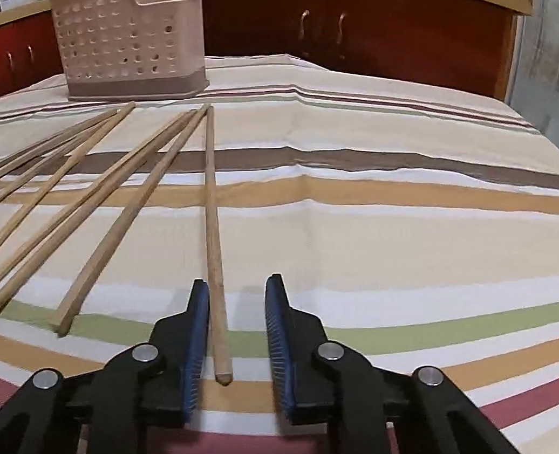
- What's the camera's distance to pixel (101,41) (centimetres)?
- 27.9 centimetres
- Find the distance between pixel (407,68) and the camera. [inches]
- 22.5 inches
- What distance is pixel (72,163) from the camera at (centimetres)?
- 21.1 centimetres
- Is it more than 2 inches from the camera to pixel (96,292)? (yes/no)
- yes
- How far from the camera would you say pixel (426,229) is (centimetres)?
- 17.1 centimetres
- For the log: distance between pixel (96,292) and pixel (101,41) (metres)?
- 0.297 metres
